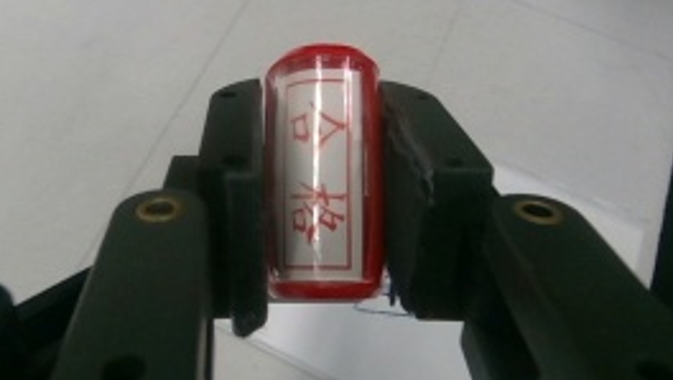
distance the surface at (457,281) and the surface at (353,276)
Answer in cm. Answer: It comes to 2.0 centimeters.
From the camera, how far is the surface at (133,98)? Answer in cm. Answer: I'd estimate 22.9 centimeters.
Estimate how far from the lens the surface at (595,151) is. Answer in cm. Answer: Roughly 24.5 centimeters from the viewpoint.
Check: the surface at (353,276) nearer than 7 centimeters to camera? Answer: No.
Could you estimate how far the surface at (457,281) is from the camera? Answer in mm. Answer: The depth is 92 millimeters.
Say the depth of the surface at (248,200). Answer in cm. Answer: Somewhere near 8.5 centimeters.
